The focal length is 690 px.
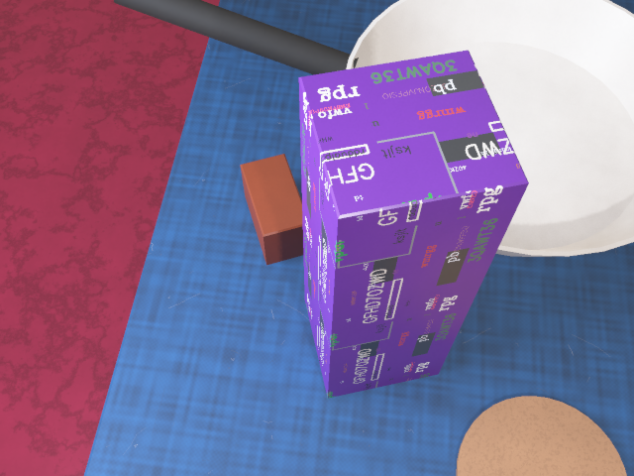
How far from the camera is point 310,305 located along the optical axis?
0.39 metres

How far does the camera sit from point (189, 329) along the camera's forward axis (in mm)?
419

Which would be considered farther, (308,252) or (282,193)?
(282,193)

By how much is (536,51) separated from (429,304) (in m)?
0.31

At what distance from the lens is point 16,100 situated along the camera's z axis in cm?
166.6

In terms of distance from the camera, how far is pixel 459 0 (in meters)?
0.52

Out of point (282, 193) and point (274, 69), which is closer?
point (282, 193)

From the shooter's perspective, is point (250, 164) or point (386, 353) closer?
point (386, 353)

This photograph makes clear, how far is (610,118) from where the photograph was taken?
49.8 cm

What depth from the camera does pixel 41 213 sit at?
1505 mm

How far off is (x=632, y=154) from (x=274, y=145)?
25.2 centimetres

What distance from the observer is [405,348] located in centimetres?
35.2

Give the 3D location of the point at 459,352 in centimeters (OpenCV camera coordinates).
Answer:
(8.5, 6.9, 41.2)

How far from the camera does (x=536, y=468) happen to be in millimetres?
375

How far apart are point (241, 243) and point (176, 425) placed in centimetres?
12.3

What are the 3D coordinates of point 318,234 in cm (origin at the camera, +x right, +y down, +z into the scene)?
(0.1, -0.1, 29.0)

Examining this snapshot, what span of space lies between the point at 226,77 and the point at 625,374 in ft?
1.12
